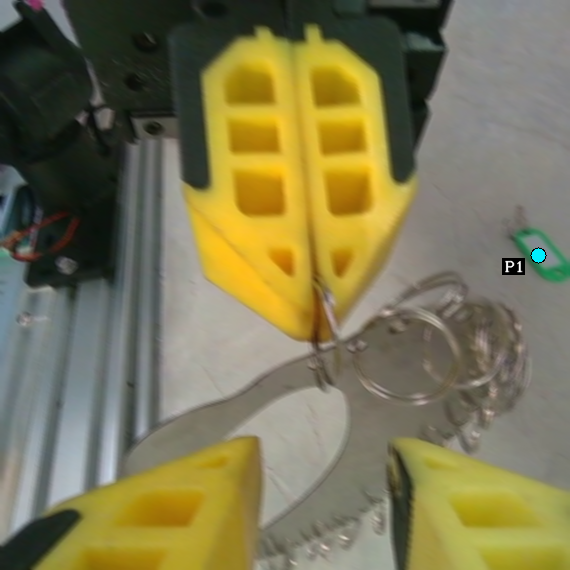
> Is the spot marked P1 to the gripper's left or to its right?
Right
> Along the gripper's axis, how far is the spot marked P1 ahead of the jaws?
Roughly 0.234 m
